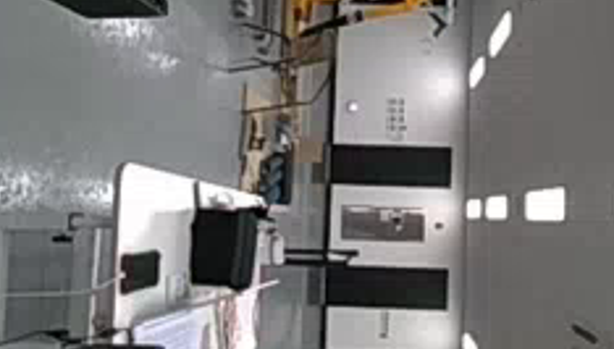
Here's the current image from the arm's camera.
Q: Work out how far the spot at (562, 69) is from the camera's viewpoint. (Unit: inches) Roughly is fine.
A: 179 inches
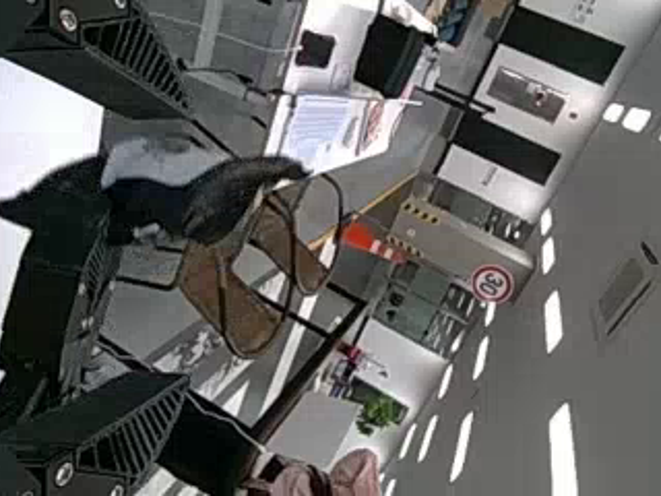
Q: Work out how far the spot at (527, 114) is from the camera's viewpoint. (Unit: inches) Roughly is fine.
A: 324 inches
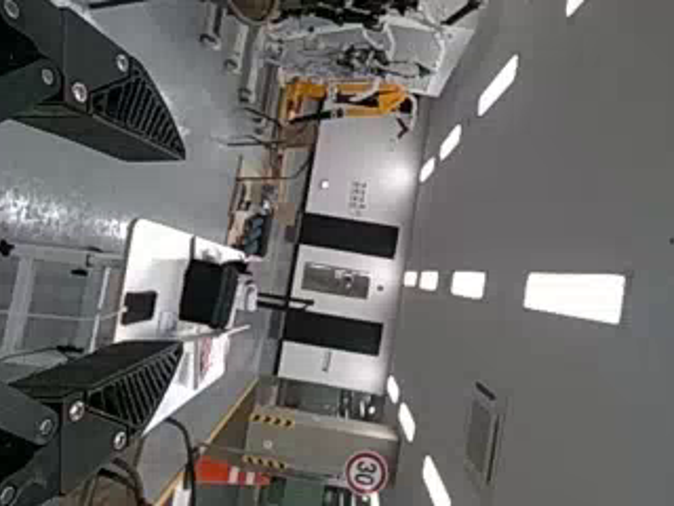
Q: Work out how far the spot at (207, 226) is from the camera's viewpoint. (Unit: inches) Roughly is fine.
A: 149 inches
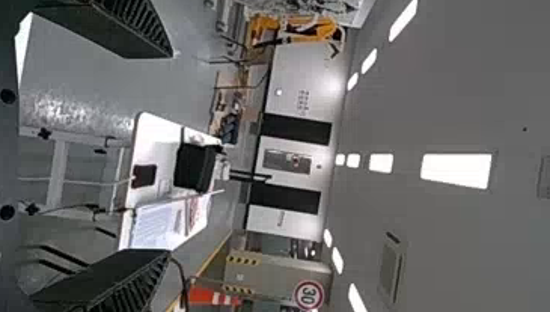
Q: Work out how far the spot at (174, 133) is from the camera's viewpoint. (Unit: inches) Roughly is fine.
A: 56 inches
